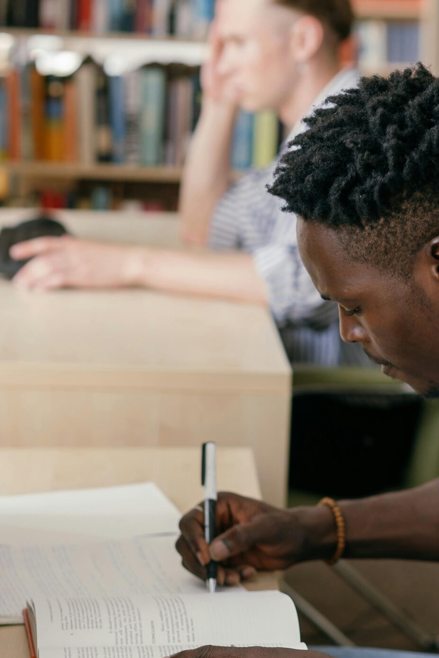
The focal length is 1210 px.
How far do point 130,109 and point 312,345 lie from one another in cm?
142

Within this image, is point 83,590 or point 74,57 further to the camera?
point 74,57

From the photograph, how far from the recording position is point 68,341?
1.62 metres

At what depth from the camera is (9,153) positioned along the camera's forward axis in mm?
3327

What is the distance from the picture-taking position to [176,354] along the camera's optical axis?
1.58 metres

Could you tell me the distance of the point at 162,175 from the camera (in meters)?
3.38

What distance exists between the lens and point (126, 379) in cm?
152

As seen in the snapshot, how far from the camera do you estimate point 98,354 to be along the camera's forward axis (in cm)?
156

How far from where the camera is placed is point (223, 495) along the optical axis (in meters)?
1.19

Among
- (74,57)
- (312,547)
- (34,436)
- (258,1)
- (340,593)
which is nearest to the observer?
(312,547)

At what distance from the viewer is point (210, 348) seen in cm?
162

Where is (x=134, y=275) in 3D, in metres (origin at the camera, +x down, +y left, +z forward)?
(-0.09, 0.14, 1.93)

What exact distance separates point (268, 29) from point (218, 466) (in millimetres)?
956

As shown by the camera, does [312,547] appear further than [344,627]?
No

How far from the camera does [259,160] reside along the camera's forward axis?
3297mm

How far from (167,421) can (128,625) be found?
0.57m

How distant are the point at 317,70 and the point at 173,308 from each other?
0.53m

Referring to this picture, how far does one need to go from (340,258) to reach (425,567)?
1768 millimetres

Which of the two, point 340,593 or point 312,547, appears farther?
point 340,593

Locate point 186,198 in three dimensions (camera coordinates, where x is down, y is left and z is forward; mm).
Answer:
(-269, 67, 2477)

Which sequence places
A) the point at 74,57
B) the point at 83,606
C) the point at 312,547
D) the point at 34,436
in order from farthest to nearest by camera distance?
the point at 74,57 > the point at 34,436 > the point at 312,547 > the point at 83,606

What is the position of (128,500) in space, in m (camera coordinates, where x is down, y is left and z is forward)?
(0.18, 0.09, 1.28)

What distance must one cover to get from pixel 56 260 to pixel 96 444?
1.56 ft
